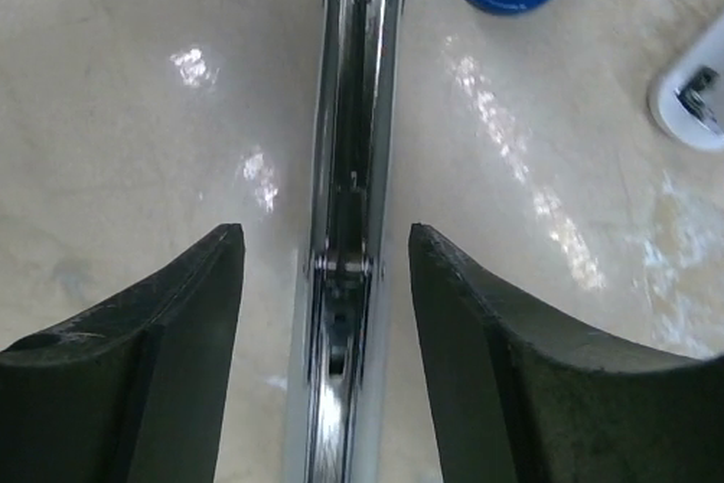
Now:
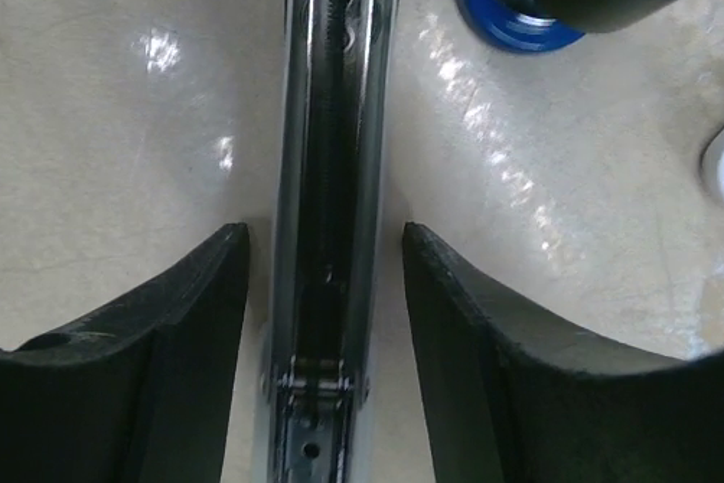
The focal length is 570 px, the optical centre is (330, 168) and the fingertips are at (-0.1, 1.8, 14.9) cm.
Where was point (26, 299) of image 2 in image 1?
[118, 211]
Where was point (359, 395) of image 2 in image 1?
[377, 276]
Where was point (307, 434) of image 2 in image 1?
[337, 305]
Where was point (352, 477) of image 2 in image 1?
[371, 350]
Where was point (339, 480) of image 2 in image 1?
[360, 352]
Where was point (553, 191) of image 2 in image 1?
[530, 124]
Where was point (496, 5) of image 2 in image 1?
out of view
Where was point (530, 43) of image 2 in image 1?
[509, 5]
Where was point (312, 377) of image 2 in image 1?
[341, 259]
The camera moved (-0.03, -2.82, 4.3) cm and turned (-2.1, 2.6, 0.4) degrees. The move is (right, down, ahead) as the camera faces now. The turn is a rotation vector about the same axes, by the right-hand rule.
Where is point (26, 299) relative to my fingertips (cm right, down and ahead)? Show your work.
Match in image 1: (118, 211)
Lens distortion: small
With the camera's turn undone = (118, 211) rotated by (2.1, -2.6, -0.4) degrees = (89, 192)
Shift in y = 192 - 299 = -107 px
Pixels from centre = 192 - 168 = 24 px
Depth = (focal length * move down - pixels from centre * move ahead) / shift = (570 * (-2.82) - 24 * 4.3) / (-107) = (-1607.4 - 103.2) / (-107) = -1710.6 / (-107) = 16.0 cm
Right of the camera = (x - centre x) * depth / focal length = (26 - 330) * 16.0 / 570 = -8.5 cm
Down from the camera = (y - centre y) * depth / focal length = (299 - 168) * 16.0 / 570 = 3.7 cm
From the fingertips = (right, down, depth) - fingertips = (-8.5, 3.7, 16.0) - (-0.1, 1.8, 14.9) = (-8.4, 1.9, 1.1) cm
Would the fingertips close on that exact spot? no
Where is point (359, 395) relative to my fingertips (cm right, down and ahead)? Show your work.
Match in image 1: (377, 276)
Lens distortion: small
With the camera's turn undone = (377, 276) rotated by (2.1, -2.6, -0.4) degrees = (351, 254)
Shift in y = 254 - 395 = -141 px
Pixels from centre = 254 - 168 = 86 px
Depth = (focal length * move down - pixels from centre * move ahead) / shift = (570 * (-2.82) - 86 * 4.3) / (-141) = (-1607.4 - 369.8) / (-141) = -1977.2 / (-141) = 14.0 cm
Right of the camera = (x - centre x) * depth / focal length = (359 - 330) * 14.0 / 570 = 0.7 cm
Down from the camera = (y - centre y) * depth / focal length = (395 - 168) * 14.0 / 570 = 5.6 cm
From the fingertips = (right, down, depth) - fingertips = (0.7, 5.6, 14.0) - (-0.1, 1.8, 14.9) = (0.8, 3.8, -0.9) cm
Would the fingertips close on that exact spot? maybe
